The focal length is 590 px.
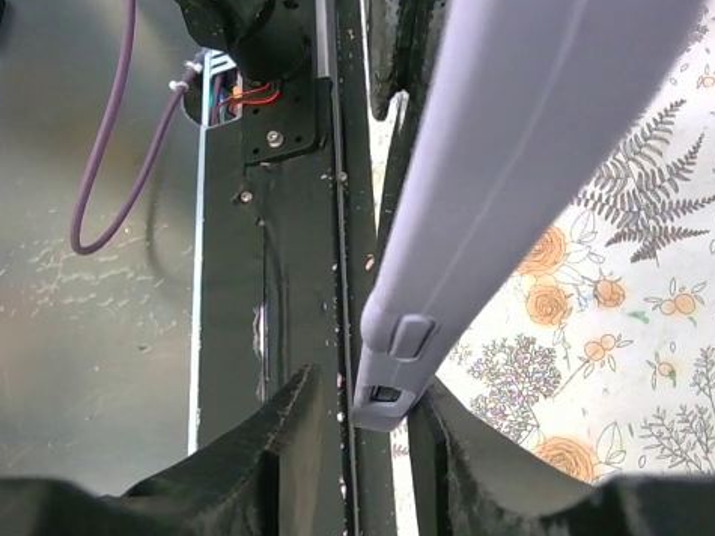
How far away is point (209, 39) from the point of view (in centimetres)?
46.3

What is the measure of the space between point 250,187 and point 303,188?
0.164ft

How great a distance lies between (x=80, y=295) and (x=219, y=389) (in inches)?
7.16

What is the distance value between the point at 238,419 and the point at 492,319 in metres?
0.202

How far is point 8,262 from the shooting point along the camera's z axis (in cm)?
59.0

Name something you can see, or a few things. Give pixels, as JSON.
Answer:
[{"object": "case", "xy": [527, 119]}]

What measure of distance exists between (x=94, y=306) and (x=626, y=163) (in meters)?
0.451

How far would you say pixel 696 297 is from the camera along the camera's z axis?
35.6 cm

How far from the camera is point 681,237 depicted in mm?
372

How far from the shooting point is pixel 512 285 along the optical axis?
401 millimetres

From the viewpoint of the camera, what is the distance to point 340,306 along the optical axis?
44.5 centimetres

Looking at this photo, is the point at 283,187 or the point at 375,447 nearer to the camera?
the point at 375,447

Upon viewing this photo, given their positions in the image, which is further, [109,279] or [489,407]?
[109,279]

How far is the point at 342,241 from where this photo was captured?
462 millimetres

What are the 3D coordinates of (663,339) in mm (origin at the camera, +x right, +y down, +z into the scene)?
(188, 44, 356)

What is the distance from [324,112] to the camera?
506mm

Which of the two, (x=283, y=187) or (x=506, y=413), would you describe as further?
(x=283, y=187)

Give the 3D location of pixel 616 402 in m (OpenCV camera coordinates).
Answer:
(0.159, 0.083, 0.353)
